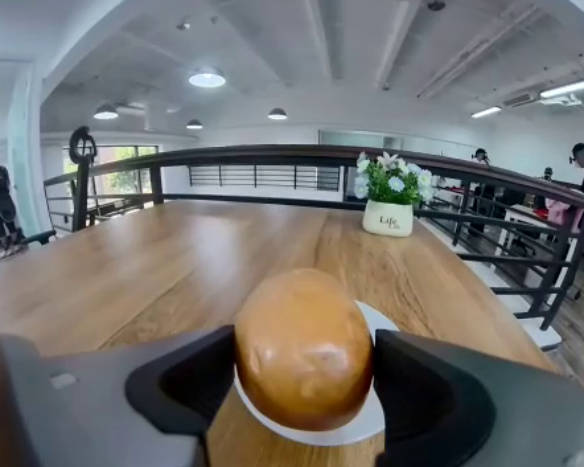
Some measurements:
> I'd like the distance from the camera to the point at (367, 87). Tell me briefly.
Estimated at 4.17 metres.
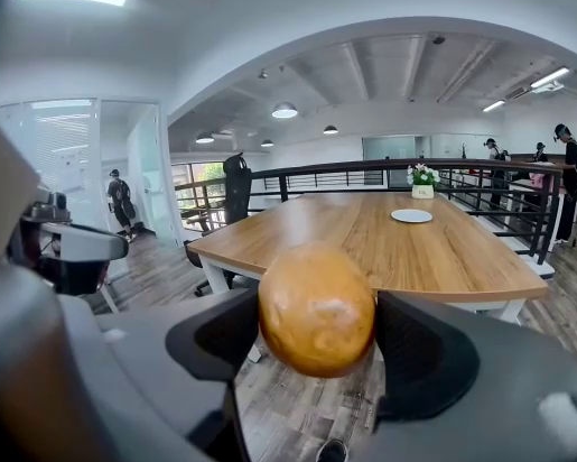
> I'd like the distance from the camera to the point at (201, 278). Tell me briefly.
Estimated at 1.82 metres.
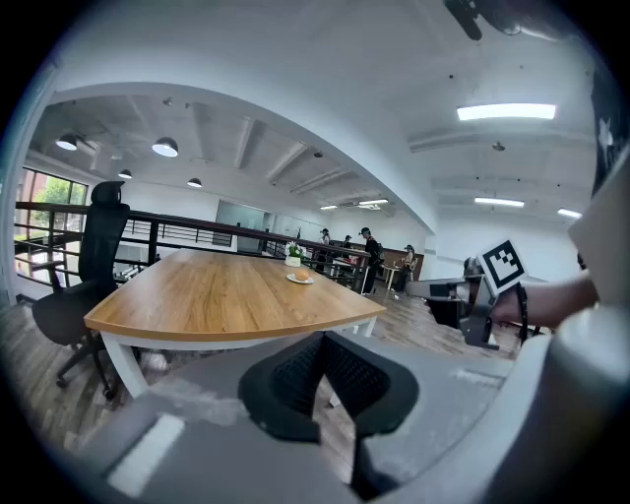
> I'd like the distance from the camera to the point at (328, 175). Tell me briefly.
Estimated at 4.25 metres.
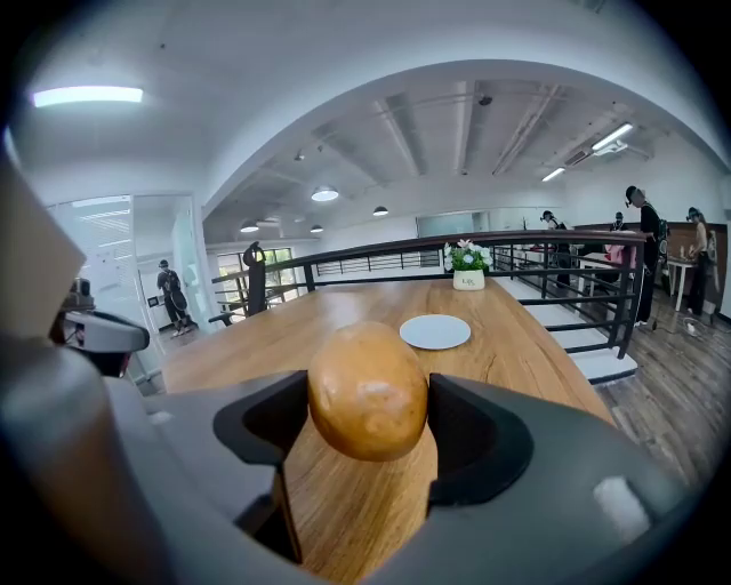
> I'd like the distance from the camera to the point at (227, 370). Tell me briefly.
Estimated at 0.29 metres.
